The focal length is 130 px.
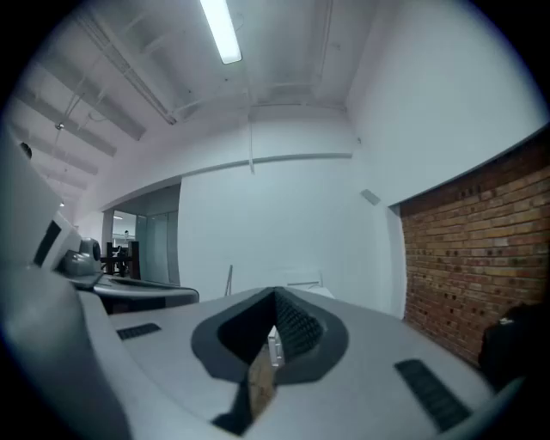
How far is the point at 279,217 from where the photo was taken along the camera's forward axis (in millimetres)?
1295

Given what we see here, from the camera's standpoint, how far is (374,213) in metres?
1.23

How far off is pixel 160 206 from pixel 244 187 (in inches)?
121.61

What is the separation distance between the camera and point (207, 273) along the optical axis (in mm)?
1268

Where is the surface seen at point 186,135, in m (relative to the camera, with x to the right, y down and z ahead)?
(-1.335, -1.287, 1.508)

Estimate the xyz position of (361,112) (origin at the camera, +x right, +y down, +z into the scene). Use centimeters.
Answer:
(103.0, -131.2, 111.4)

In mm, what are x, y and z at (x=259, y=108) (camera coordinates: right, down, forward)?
(-215, -1566, 1468)

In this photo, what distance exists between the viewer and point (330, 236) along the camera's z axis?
123.1cm

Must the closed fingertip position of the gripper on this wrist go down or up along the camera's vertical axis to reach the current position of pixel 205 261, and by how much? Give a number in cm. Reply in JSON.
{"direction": "down", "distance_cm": 38.6}

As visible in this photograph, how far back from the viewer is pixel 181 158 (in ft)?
4.75

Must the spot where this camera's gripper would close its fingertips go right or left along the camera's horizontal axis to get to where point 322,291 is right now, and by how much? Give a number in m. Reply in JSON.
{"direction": "right", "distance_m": 0.420}

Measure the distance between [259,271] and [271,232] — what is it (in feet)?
1.34

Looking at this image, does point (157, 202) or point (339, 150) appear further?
point (157, 202)

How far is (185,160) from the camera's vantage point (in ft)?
4.72

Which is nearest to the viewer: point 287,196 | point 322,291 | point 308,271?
point 322,291

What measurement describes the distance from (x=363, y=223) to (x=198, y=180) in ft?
6.45

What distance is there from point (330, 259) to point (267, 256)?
62.0cm

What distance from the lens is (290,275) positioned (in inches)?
46.97

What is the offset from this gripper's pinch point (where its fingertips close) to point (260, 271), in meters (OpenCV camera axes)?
(-0.138, 0.448, 1.127)

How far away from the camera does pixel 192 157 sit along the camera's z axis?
56.36 inches

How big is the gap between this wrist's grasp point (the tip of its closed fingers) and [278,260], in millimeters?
1179

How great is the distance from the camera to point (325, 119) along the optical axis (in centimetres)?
137.9

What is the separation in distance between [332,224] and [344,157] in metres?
0.83

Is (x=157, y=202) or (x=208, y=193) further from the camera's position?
(x=157, y=202)

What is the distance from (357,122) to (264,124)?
3.887 ft

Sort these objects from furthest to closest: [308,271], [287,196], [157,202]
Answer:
[157,202]
[287,196]
[308,271]

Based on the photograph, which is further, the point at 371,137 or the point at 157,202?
the point at 157,202
